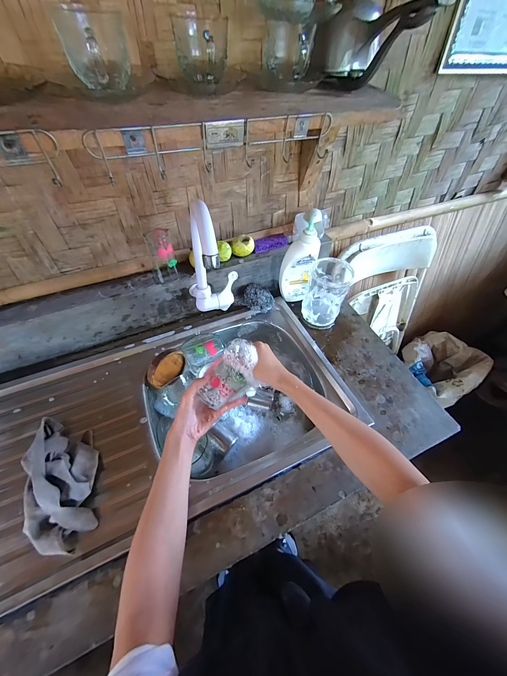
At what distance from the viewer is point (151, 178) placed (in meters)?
0.535

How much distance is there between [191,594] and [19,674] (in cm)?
82.5

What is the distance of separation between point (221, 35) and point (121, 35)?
14.0cm

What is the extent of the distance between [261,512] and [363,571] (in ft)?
3.437

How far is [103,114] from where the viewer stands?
0.334m

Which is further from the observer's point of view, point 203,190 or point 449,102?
point 449,102

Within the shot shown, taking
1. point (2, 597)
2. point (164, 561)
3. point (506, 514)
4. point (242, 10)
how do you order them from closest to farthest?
point (164, 561), point (2, 597), point (242, 10), point (506, 514)

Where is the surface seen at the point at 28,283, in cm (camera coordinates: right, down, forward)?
(-48.4, -11.7, 56.2)

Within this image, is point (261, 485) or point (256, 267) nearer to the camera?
point (261, 485)

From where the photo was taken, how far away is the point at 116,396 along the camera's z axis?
561 millimetres

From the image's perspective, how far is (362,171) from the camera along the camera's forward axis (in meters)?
0.731

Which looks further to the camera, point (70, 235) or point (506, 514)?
point (506, 514)

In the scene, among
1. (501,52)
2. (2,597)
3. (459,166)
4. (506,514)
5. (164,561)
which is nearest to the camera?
(164,561)

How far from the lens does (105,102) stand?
1.145 ft

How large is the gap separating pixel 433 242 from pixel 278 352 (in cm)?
69.7

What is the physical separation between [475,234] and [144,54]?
1.331 m

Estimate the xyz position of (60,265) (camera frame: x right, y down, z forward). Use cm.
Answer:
(-42.1, -15.9, 57.0)

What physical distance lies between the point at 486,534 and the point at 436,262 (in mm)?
1246

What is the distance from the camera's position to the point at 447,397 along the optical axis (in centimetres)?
105.3

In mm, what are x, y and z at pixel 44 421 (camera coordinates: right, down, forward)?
(-394, 157, 492)

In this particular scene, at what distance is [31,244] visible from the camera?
52.5 cm

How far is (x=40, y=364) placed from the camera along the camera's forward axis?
2.093 feet

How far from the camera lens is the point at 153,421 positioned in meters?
0.555
